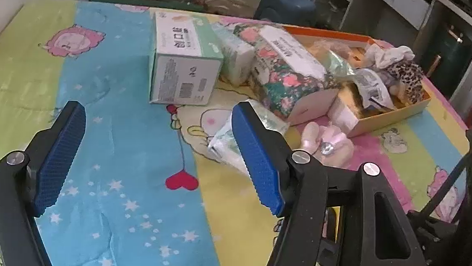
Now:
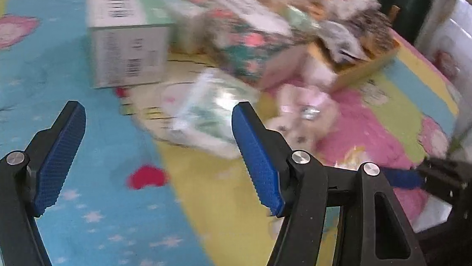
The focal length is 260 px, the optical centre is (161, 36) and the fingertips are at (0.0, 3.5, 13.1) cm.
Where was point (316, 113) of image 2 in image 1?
[331, 149]
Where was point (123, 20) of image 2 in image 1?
[181, 50]
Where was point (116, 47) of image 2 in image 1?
[173, 72]
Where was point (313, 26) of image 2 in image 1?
[348, 72]
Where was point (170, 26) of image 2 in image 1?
[221, 60]
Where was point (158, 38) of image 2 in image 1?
[209, 69]
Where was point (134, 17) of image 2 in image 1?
[191, 48]
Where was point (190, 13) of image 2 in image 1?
[240, 50]
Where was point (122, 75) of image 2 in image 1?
[175, 95]
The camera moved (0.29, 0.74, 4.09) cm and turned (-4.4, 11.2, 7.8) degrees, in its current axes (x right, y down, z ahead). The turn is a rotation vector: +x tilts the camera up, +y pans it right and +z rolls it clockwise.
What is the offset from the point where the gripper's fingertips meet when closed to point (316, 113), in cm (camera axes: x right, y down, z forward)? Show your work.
In image 1: (331, 149)
Lens distortion: too large to triangulate
Estimated depth: about 18.2 cm
Right of the camera: about 13.0 cm
Down from the camera: about 6.4 cm
Offset = (right, down, depth) - fingertips = (13.0, 6.4, 18.2) - (0.0, 3.5, 13.1) = (13.0, 2.9, 5.1) cm
Would closing now pinch that exact spot? no
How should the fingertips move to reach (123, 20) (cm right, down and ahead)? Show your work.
In image 1: (181, 50)
Lens distortion: small
With the camera's turn undone = (181, 50) rotated by (4.4, -11.2, -7.8) degrees = (130, 31)
Parallax in y = 31 - 20 = 11 px
Pixels from centre = 31 - 36 = -5 px
Depth = (focal length * move down - pixels from centre * move ahead) / parallax = (260 * 0.74 - (-5) * 4.09) / 11 = (192.4 - (-20.45)) / 11 = 212.85 / 11 = 19.3 cm
Right of the camera = (x - centre x) * depth / focal length = (123 - 161) * 19.3 / 260 = -2.8 cm
Down from the camera = (y - centre y) * depth / focal length = (20 - 36) * 19.3 / 260 = -1.2 cm
Offset = (right, down, depth) - fingertips = (-2.8, -1.2, 19.3) - (0.0, 3.5, 13.1) = (-2.8, -4.7, 6.2) cm
Would closing now pinch that exact spot? no
